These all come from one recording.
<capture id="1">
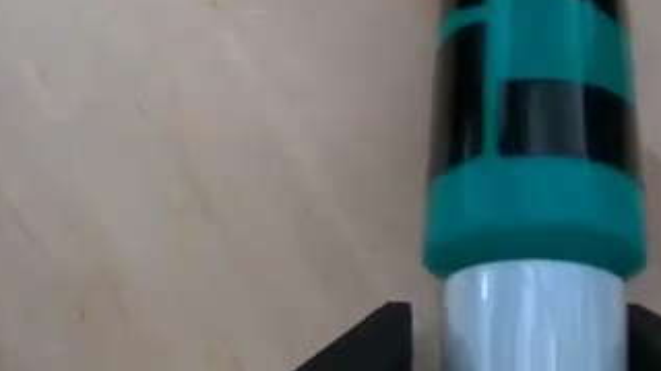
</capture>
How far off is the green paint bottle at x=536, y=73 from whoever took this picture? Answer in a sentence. In this image, the depth of the green paint bottle at x=536, y=73 is roughly 9.1 cm.
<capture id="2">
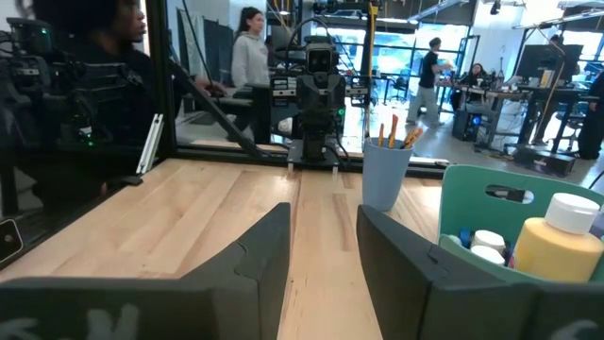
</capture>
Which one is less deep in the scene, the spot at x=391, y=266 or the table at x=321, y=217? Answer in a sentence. Of the spot at x=391, y=266 and the table at x=321, y=217, the shallower in depth is the spot at x=391, y=266.
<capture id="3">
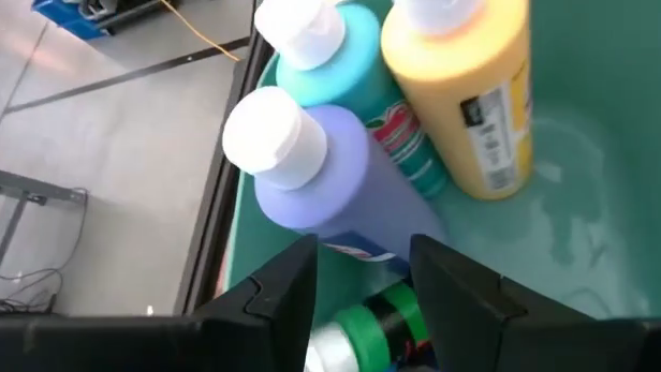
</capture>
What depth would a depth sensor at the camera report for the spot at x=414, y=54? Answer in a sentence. The spot at x=414, y=54 lies at roughly 11.8 cm from the camera.
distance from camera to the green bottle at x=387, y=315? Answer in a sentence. As far as I can tell, the green bottle at x=387, y=315 is 18.6 cm from the camera.
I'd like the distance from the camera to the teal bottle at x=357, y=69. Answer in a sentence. The camera sees the teal bottle at x=357, y=69 at a depth of 13.0 cm.
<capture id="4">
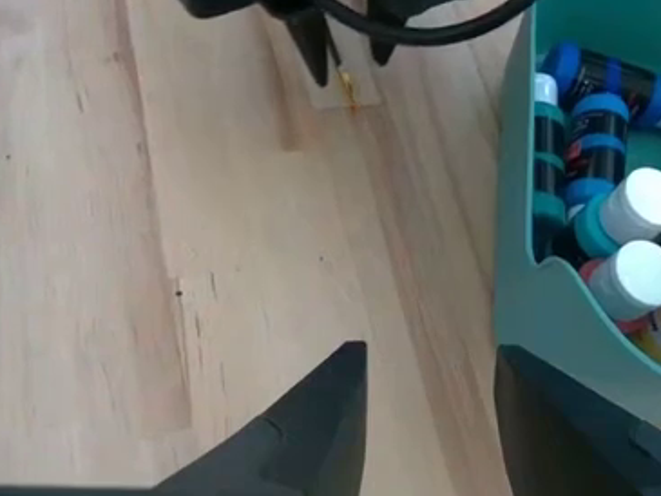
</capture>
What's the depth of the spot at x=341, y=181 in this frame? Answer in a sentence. The range from the camera to the spot at x=341, y=181 is 33.1 cm.
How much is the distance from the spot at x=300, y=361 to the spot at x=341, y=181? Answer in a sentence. The spot at x=341, y=181 lies at a distance from the spot at x=300, y=361 of about 10.5 cm.
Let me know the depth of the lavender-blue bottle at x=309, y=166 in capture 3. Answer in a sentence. From where the picture was taken, the lavender-blue bottle at x=309, y=166 in capture 3 is about 11.0 cm away.
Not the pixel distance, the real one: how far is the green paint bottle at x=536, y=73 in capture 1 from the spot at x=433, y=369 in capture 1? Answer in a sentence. Between the green paint bottle at x=536, y=73 in capture 1 and the spot at x=433, y=369 in capture 1, the distance is 5.3 cm.
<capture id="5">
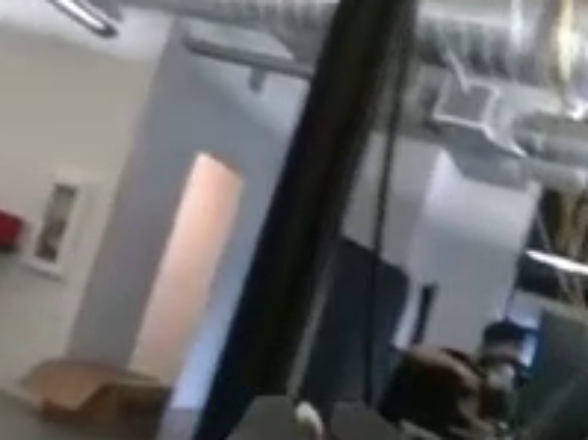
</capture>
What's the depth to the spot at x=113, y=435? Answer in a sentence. The camera is separated from the spot at x=113, y=435 by 527.0 cm.
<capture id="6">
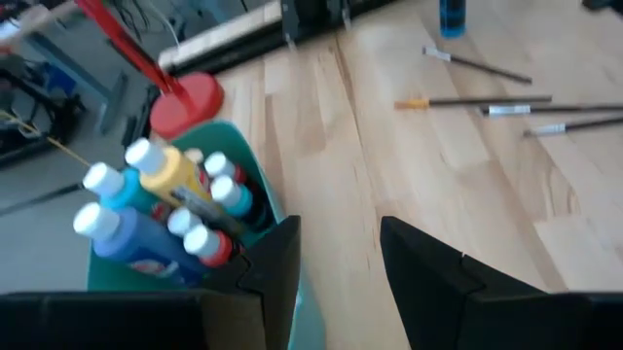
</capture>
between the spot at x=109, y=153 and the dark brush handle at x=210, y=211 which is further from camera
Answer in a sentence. Depth comparison of the spot at x=109, y=153 and the dark brush handle at x=210, y=211: the farther is the spot at x=109, y=153.
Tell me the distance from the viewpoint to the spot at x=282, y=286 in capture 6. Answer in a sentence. The distance from the camera to the spot at x=282, y=286 in capture 6 is 7.7 cm.
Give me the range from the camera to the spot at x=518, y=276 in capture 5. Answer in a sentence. The depth of the spot at x=518, y=276 in capture 5 is 523.9 cm.
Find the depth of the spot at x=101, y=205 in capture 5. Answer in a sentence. The distance from the camera to the spot at x=101, y=205 in capture 5 is 550.8 cm.
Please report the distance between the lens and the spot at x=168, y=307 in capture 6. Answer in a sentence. The distance between the lens and the spot at x=168, y=307 in capture 6 is 3.5 cm.
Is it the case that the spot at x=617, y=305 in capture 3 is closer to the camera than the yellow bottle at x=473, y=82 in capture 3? No.
